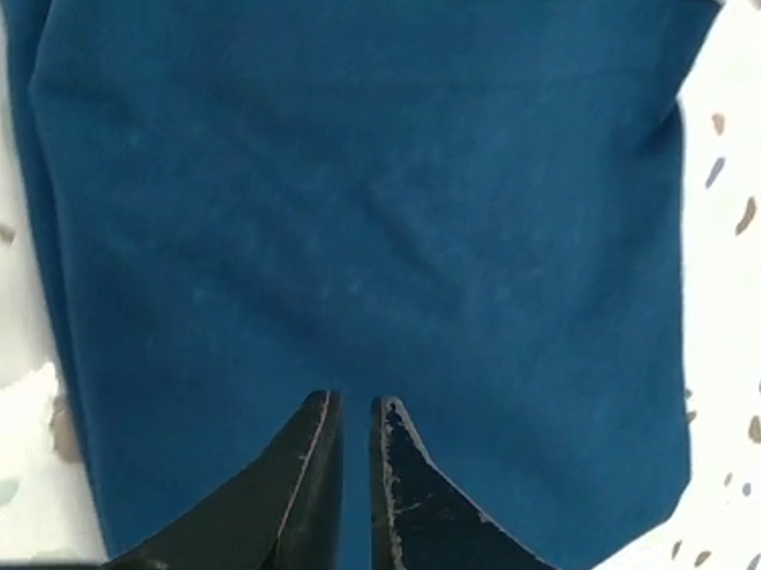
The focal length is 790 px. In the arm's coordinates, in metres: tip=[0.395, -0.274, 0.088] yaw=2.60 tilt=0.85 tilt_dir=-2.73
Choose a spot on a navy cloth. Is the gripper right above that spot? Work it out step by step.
Navy cloth: at (352, 43)
Spot straight below the gripper: (226, 336)
Gap right in the picture: about 0.036 m
Gap up in the picture: about 0.074 m
Picture right, in the arm's axes = (cos(yaw), sin(yaw)) = (cos(2.60), sin(2.60)) = (-0.857, 0.516)
Picture up, in the arm's axes = (-sin(yaw), cos(yaw)) = (-0.516, -0.857)
Move = gap right * picture right + gap up * picture up = 0.036 * (-0.857, 0.516) + 0.074 * (-0.516, -0.857) = (-0.069, -0.045) m
New position = tip + move = (0.395, -0.274) + (-0.069, -0.045) = (0.326, -0.319) m
Distance to move = sqrt((-0.069)^2 + (-0.045)^2) = 0.082 m
Lined up (within 0.02 m)? 0.082 >= 0.02, so no
